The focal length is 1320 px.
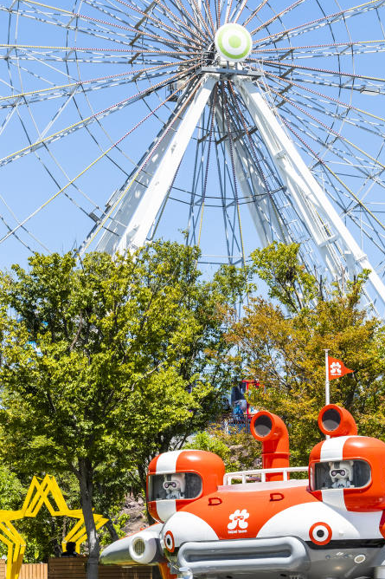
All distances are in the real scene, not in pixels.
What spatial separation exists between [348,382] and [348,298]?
2320 mm

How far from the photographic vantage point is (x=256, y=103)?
124 feet

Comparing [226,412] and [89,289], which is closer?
[89,289]

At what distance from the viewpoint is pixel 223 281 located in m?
47.6

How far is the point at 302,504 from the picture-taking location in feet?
63.0

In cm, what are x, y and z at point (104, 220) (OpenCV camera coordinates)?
(-243, -190, 3653)

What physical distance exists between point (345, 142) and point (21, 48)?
32.8 feet

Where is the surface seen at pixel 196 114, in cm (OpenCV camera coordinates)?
(12, -492, 3723)

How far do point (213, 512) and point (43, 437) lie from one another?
524 inches

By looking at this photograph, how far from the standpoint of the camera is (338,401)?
34.5 meters

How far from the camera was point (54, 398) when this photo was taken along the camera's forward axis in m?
32.4

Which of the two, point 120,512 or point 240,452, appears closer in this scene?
point 240,452

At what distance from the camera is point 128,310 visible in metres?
33.5

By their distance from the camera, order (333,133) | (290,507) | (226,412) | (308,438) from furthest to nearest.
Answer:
1. (226,412)
2. (333,133)
3. (308,438)
4. (290,507)

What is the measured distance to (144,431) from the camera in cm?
3343

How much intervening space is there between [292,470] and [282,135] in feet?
58.4

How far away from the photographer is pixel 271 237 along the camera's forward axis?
3942 cm

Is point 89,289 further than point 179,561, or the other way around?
point 89,289

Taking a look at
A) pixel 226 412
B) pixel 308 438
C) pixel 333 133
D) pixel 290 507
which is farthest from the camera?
pixel 226 412

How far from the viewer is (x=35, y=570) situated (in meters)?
52.1

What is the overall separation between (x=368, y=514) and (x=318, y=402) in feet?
49.5

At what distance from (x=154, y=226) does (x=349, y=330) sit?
6.21m

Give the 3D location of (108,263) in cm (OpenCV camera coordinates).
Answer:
(-216, -67, 3437)
